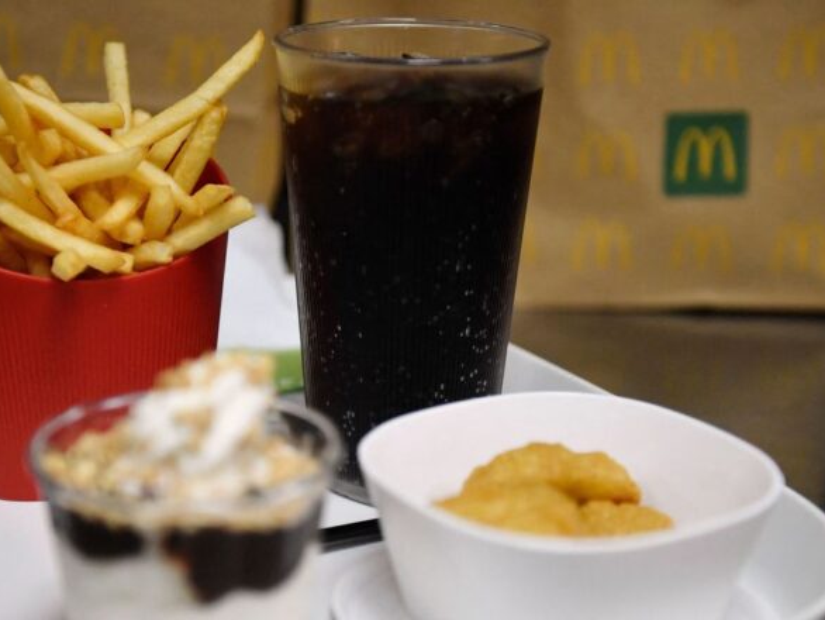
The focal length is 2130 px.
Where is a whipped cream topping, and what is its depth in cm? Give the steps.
Pixel: (190, 438)
Edge pixels: (49, 469), (266, 422)
Size in the image = √((266 - 49)² + (469 - 422)²) = 222 px
Actual size ≈ 5.7 cm
Depth = focal length × actual size / size in the image = 2130 × 5.7 / 222 = 54.7 cm
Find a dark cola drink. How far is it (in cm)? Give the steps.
Pixel: (407, 244)
Edge pixels: (361, 498), (428, 79)
Size in the image = √((428 - 361)² + (498 - 79)²) = 424 px
Actual size ≈ 13.7 cm
Depth = focal length × actual size / size in the image = 2130 × 13.7 / 424 = 68.8 cm
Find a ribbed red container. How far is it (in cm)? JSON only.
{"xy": [61, 343], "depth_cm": 68.9}
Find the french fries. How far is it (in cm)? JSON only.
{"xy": [69, 171], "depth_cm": 67.6}
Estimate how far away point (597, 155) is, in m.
0.971
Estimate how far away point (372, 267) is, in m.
0.687
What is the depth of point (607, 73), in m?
0.961
